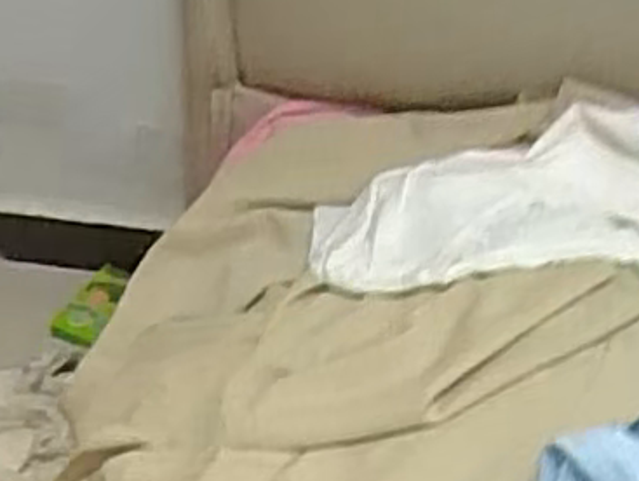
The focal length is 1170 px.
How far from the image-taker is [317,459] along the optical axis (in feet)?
2.518

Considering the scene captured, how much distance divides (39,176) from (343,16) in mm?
455

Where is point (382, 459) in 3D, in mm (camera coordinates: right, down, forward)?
(41, 143, 760)

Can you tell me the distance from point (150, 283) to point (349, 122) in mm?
255

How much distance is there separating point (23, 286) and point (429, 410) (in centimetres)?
101.8

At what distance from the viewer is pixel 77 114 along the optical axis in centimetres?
149.9

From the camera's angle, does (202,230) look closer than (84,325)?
Yes

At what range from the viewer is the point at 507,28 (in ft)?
4.941

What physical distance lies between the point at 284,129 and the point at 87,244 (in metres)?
0.545

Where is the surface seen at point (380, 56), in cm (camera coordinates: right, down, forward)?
(8.4, -25.1, 160.1)

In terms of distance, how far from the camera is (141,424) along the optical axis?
85.4 cm

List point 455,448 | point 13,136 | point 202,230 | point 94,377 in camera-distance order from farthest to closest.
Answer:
1. point 13,136
2. point 202,230
3. point 94,377
4. point 455,448

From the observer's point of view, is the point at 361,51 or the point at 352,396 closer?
the point at 352,396

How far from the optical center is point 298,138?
1127 millimetres

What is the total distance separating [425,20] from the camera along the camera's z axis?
5.038 feet

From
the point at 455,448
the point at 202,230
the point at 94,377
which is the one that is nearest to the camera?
the point at 455,448

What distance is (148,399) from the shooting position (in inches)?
34.42

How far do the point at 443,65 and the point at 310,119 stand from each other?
0.467 meters

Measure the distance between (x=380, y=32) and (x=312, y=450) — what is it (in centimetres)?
89.4

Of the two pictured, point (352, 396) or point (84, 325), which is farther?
point (84, 325)

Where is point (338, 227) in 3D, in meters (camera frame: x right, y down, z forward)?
(0.016, -0.011, 0.999)

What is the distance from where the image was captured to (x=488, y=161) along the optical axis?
1.016 meters

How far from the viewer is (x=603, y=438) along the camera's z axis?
72.9 cm
